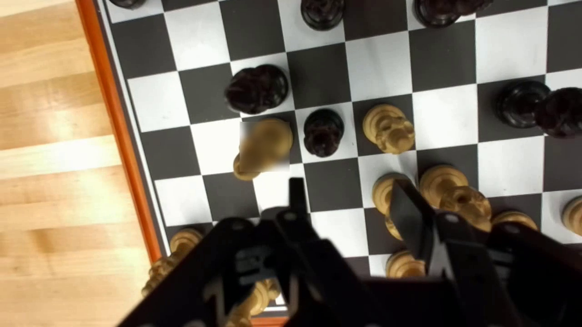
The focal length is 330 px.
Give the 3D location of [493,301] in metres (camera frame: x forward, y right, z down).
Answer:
(0.077, 0.046, 0.032)

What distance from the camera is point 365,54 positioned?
8.69 inches

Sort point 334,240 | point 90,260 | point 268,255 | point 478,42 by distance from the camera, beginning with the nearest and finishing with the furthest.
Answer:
point 268,255
point 478,42
point 334,240
point 90,260

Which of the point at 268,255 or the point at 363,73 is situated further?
the point at 363,73

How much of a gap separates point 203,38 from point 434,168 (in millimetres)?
183

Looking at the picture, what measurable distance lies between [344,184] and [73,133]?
23.0cm

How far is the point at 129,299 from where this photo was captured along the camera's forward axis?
0.33 meters

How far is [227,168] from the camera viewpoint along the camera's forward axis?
255 mm

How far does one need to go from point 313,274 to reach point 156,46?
0.21 meters

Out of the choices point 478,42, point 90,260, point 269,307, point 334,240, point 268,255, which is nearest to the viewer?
point 268,255

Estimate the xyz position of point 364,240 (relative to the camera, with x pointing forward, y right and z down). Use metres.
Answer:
(0.259, 0.057, 0.059)

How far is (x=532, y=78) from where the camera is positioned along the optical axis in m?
0.21

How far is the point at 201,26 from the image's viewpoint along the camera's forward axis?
229mm

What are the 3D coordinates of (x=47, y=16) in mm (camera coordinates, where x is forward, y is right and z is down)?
(257, -188, -114)

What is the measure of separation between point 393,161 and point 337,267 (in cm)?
16.3

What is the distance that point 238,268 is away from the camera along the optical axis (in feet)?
0.35

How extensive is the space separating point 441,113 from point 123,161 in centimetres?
24.4

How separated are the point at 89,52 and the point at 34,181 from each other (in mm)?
134

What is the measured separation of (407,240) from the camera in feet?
0.49

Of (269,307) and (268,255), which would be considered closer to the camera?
(268,255)

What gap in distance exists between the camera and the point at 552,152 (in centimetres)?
22.3

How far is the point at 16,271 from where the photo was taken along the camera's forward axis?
0.34 m
